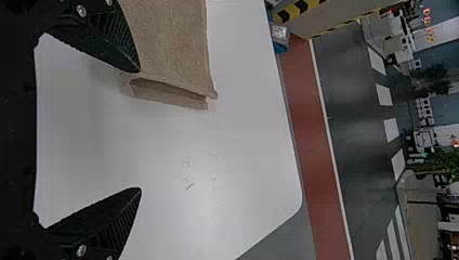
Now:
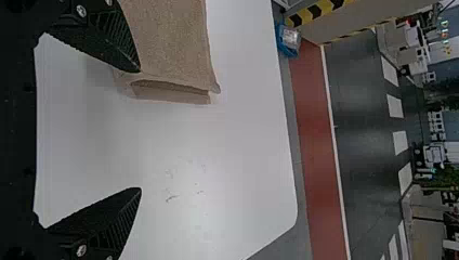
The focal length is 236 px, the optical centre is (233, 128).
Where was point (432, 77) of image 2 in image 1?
[418, 64]
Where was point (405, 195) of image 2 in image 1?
[399, 181]
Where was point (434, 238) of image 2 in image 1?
[429, 221]
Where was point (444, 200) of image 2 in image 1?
[436, 183]
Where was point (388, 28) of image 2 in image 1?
[372, 19]
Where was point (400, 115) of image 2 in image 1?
[389, 103]
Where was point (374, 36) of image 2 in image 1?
[359, 27]
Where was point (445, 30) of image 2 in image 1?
[427, 18]
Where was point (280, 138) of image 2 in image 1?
[282, 128]
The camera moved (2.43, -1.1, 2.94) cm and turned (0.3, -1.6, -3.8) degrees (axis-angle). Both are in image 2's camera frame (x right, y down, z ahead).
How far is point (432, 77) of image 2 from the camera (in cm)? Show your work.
Same point in image 1: (418, 64)
Lens distortion: small
With the camera's turn undone = (418, 64) rotated by (-0.3, 1.6, 3.8) degrees = (433, 77)
Parallax in x = 433 − 432 = 1 px, too small to triangulate
Depth by eye ≈ 1042.5 cm
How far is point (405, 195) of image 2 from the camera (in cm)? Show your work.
Same point in image 1: (399, 181)
Lens distortion: small
With the camera's turn undone = (399, 181) rotated by (-0.3, 1.6, 3.8) degrees = (405, 195)
Parallax in x = 405 − 405 = 0 px, too small to triangulate
Depth by eye ≈ 560.2 cm
